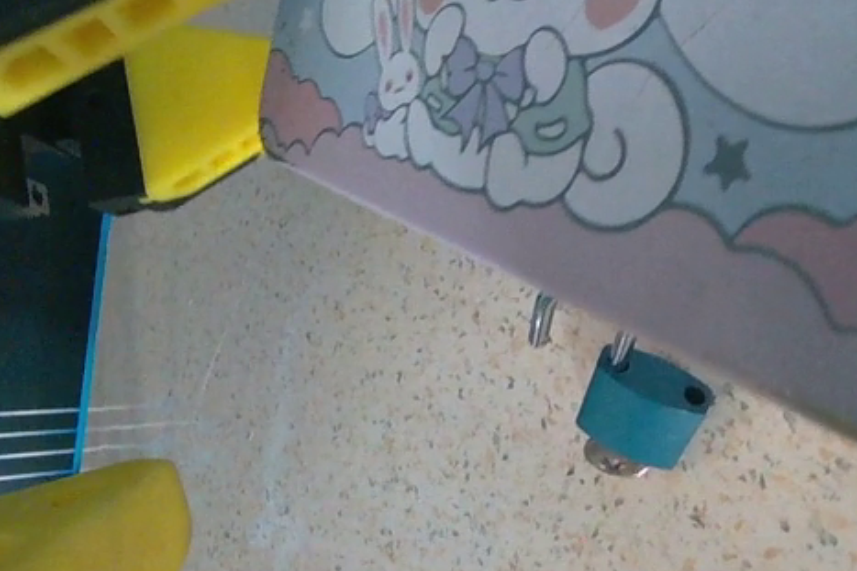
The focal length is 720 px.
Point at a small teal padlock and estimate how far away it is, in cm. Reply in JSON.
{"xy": [645, 408], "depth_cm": 14.7}
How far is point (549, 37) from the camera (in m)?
0.100
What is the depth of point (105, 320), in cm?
57.1
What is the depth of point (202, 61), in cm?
21.6
